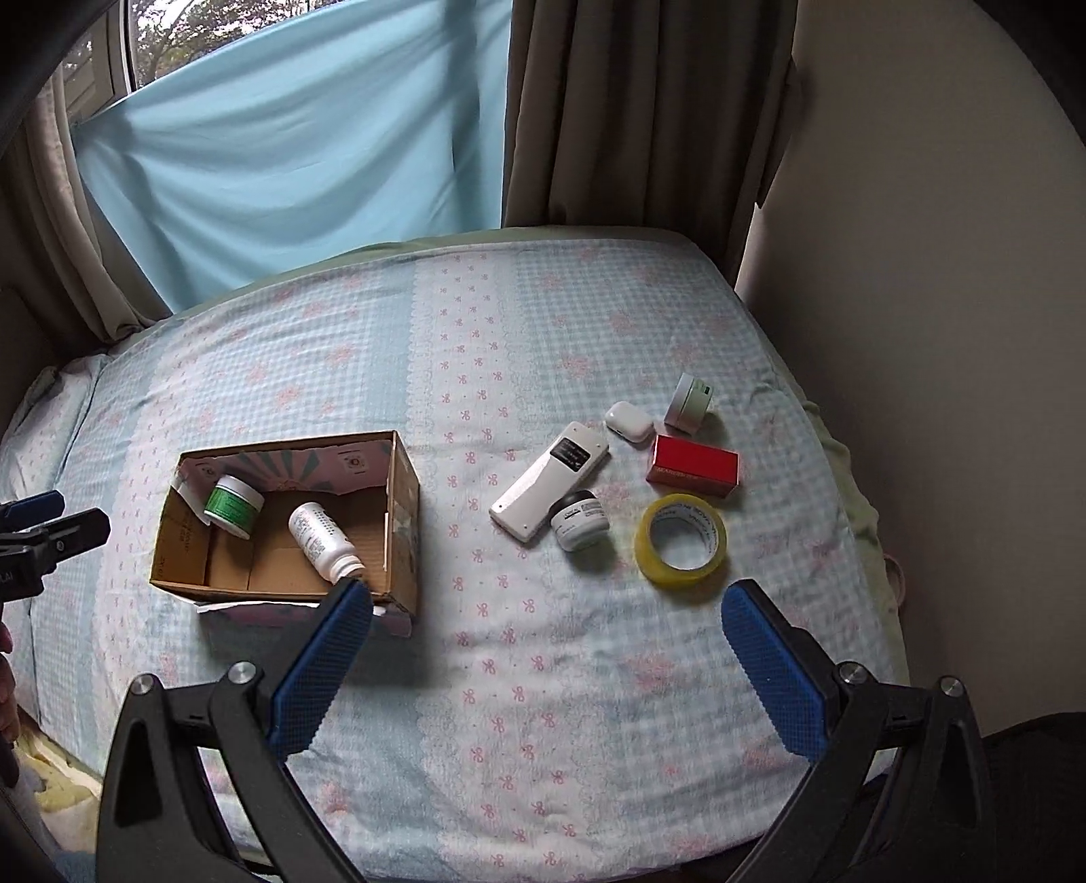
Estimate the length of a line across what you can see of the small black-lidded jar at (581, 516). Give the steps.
Real size: about 5.4 cm
Edge pixels: (552, 530), (602, 508)
Size in the image = sqrt((602 - 552)^2 + (530 - 508)^2) = 55 px
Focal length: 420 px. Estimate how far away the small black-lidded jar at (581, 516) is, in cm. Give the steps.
Depth = focal length * real size / size in the image = 420 * 5.4 / 55 = 41.2 cm
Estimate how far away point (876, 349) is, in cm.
54.2
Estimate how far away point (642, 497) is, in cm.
46.3
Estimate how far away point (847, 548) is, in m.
0.416
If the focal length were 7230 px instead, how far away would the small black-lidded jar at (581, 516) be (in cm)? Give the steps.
Depth = focal length * real size / size in the image = 7230 * 5.4 / 55 = 709.9 cm
